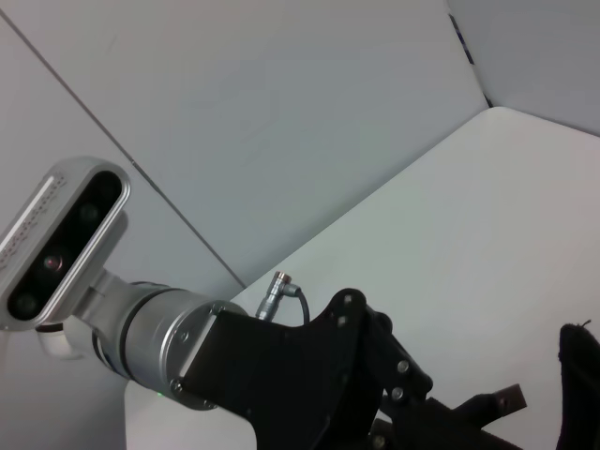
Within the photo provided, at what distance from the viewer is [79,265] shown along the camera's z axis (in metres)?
0.275

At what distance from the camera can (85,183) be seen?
10.79 inches

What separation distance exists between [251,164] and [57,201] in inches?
17.24

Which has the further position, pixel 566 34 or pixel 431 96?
pixel 431 96

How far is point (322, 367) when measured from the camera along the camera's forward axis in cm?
23.0

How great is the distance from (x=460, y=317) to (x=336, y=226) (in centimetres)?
25.3

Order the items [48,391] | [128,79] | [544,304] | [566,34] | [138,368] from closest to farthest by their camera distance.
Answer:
1. [138,368]
2. [544,304]
3. [566,34]
4. [128,79]
5. [48,391]

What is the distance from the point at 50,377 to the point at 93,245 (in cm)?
52.6

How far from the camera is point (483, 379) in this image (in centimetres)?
44.5

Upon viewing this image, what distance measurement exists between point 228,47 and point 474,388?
0.439 metres

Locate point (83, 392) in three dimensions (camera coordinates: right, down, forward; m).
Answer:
(-0.289, 0.216, 0.744)

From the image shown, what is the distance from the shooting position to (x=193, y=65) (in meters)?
0.635

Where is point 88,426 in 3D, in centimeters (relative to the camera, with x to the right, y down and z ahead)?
(-29.1, 26.8, 76.6)

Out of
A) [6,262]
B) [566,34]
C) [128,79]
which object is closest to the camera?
[6,262]

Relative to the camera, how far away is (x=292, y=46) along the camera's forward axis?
0.662 m

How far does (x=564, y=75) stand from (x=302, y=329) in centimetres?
46.8

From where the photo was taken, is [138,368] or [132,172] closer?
[138,368]

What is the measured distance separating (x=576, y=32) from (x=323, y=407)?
46.0 centimetres

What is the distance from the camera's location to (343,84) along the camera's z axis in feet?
2.298

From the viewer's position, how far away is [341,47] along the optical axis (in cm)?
68.1

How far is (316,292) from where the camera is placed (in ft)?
2.108

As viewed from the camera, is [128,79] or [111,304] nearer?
[111,304]

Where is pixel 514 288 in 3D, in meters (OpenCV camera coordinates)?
(0.180, 0.054, 0.495)
